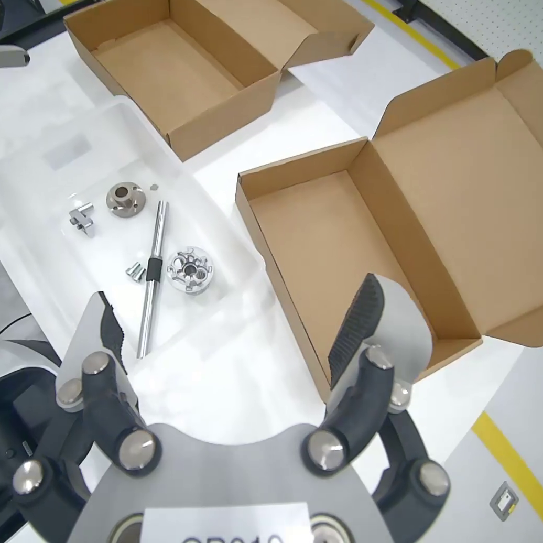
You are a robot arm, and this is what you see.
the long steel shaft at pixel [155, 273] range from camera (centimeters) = 34.0
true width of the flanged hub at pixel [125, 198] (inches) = 2.0
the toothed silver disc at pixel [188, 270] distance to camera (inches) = 13.5
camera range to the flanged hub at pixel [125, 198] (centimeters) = 35.7
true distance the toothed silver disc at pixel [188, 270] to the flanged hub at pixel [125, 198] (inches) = 5.5
